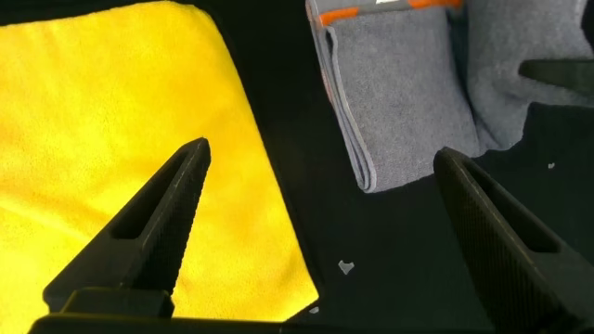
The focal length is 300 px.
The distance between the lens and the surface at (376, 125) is 11.0 inches.
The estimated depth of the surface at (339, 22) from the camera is 10.7 inches.
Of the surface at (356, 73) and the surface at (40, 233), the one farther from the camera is the surface at (356, 73).
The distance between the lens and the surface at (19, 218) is 7.6 inches.
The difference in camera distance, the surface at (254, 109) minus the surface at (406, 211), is -1.8 inches.
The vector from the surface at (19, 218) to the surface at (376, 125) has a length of 11.0 inches.
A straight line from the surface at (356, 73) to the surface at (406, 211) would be 5.7 inches long.
